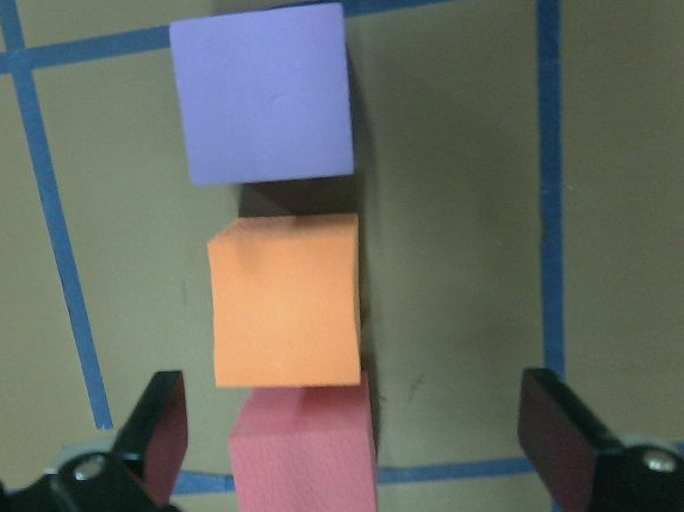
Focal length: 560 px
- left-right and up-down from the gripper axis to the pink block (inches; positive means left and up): (1, -2)
